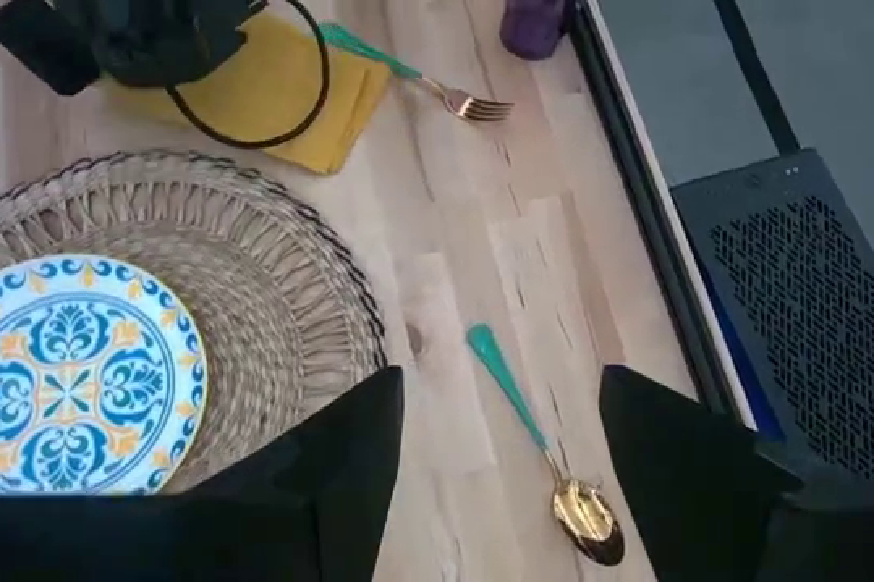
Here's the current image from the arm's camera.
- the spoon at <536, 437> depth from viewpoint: 16.4 in
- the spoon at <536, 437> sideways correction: 2.3 in to the right
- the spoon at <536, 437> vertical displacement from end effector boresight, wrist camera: 7.8 in down
